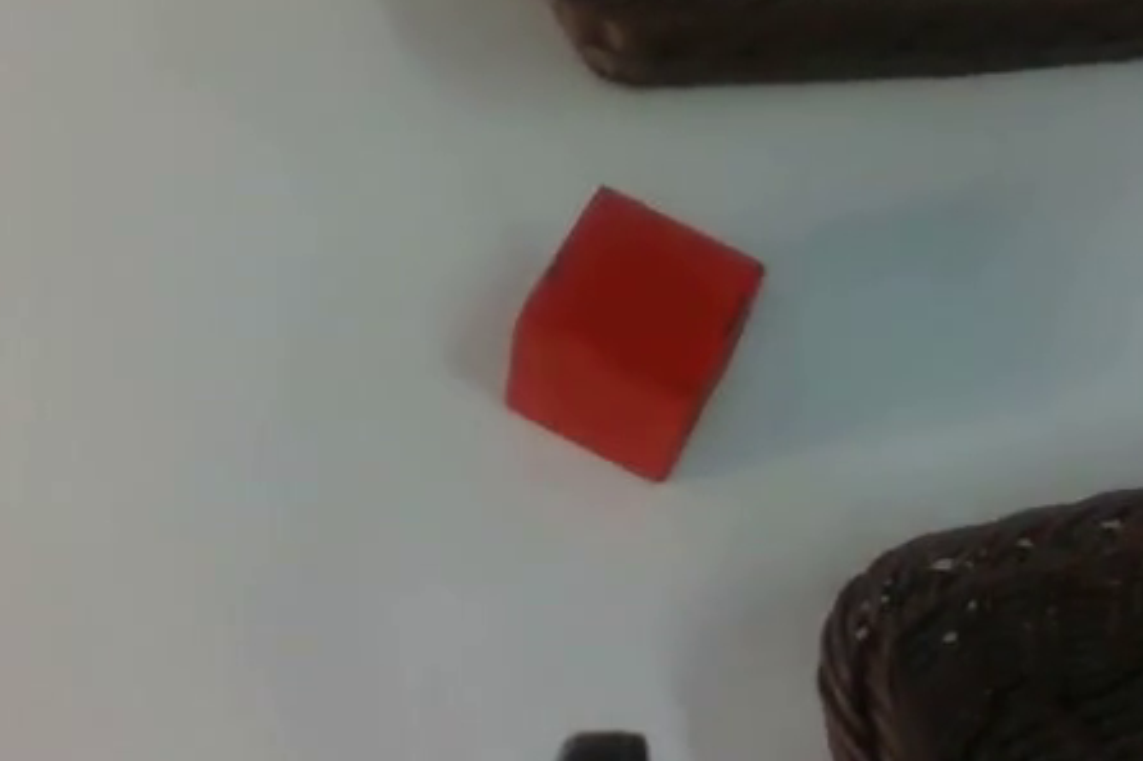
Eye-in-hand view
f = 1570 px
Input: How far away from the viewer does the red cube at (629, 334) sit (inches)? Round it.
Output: Around 15 inches.
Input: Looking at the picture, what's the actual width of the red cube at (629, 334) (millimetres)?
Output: Around 51 millimetres.
